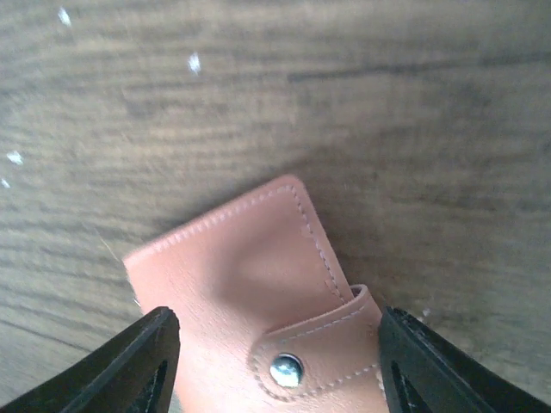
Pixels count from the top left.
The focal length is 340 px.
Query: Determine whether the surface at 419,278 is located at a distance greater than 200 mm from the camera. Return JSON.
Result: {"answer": false}
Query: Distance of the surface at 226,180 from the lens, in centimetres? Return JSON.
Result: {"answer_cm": 12.6}
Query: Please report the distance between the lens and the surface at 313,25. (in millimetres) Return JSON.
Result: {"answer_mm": 109}
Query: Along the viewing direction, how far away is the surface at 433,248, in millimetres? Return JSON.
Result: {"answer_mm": 101}
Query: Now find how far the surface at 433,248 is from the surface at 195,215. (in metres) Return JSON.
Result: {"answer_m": 0.085}
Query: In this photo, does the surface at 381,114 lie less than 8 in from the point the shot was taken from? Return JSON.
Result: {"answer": true}
